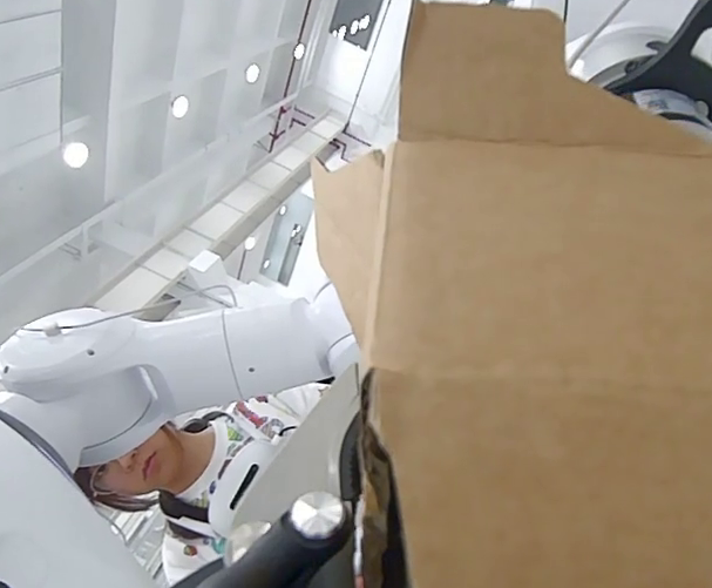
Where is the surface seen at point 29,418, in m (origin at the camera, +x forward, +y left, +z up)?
(0.461, 0.266, -0.099)

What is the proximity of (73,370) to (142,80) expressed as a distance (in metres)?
5.54

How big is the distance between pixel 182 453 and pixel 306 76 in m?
6.76

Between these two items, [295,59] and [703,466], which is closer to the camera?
[703,466]

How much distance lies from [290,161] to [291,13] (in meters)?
1.62

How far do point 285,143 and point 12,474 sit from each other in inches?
275.04

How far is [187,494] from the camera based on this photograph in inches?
36.18

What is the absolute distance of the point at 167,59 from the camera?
214.65 inches

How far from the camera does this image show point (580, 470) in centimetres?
5.3

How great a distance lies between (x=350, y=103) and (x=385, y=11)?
1.05 metres

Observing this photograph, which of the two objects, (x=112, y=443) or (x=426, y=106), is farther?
(x=112, y=443)

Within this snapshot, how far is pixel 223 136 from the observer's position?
663.6 centimetres

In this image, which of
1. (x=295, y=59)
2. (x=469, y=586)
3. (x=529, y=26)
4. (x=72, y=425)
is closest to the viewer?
(x=469, y=586)

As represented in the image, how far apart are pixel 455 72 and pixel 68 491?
0.40m

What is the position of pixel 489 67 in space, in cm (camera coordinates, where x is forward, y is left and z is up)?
(13.2, -3.1, 5.3)

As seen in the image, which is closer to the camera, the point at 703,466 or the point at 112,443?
the point at 703,466

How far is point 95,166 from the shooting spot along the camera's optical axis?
5.38m

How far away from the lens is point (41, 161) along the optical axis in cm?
490.8

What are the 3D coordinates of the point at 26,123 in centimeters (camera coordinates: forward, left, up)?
(468.7, 262.3, 136.1)

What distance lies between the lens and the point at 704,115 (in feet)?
0.72

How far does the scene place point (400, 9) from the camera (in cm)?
618.0

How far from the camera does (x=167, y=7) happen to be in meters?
5.18

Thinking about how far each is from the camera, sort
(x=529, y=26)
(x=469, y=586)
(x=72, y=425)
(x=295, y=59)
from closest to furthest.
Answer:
(x=469, y=586) → (x=529, y=26) → (x=72, y=425) → (x=295, y=59)
